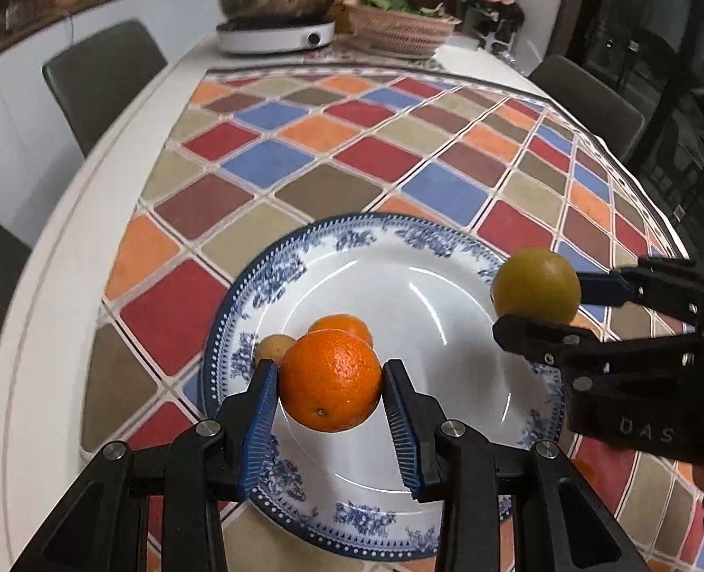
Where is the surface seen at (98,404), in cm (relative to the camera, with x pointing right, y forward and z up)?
(-15.2, 14.2, -7.3)

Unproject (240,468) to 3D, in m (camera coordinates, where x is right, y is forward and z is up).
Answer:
(-0.025, 0.062, -0.042)

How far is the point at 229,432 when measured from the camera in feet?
0.236

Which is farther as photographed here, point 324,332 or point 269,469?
point 269,469

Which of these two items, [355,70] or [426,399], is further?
[355,70]

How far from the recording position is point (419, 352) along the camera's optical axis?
0.186 meters

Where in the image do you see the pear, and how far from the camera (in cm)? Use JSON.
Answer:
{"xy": [535, 286], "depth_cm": 13.1}

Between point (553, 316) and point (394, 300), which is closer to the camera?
point (553, 316)

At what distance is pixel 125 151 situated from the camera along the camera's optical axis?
0.287m

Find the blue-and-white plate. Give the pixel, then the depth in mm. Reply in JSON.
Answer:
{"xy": [439, 276], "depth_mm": 216}

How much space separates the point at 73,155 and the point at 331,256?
40.86 inches

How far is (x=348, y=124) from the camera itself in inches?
13.13

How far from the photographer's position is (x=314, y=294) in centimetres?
19.8

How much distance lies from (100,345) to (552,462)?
0.237 metres

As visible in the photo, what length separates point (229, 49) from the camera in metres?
0.468

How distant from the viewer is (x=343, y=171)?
28.0cm

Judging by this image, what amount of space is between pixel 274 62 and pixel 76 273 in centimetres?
48.7

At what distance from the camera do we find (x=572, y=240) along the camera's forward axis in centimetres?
26.8

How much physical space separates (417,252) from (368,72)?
40.7 cm
